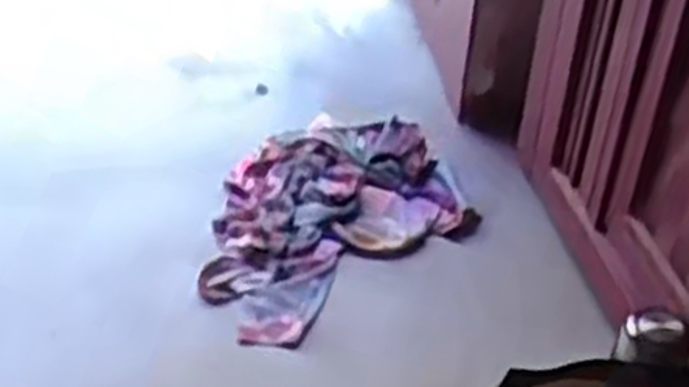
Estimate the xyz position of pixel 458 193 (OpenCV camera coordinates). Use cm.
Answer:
(16.5, 0.0, 159.2)

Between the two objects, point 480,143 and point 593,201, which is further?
point 480,143

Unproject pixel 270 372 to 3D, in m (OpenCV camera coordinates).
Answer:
(-0.090, 0.217, 1.326)

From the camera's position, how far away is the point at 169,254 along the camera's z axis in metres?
1.419

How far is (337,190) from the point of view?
1549mm

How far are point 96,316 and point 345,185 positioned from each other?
42.0cm

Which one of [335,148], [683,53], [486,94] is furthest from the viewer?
[486,94]

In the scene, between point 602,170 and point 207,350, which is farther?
point 602,170

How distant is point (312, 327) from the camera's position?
4.495 ft

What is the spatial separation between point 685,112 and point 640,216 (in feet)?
0.524

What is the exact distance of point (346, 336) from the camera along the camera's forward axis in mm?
1376

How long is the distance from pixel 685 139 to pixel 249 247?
22.06 inches

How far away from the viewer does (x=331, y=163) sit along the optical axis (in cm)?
156.1

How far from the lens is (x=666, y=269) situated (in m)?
1.289

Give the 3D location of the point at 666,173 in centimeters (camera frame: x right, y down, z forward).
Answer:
(39.0, -2.4, 133.7)

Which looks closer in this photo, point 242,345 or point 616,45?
point 242,345

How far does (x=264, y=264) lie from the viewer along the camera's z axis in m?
1.435

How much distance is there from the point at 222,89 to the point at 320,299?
1.877ft

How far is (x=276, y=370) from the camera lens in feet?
4.353

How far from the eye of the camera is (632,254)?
136.1 centimetres

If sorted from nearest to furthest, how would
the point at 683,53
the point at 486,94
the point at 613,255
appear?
the point at 683,53 < the point at 613,255 < the point at 486,94

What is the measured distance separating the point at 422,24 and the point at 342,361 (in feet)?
3.157

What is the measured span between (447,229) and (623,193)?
264 mm
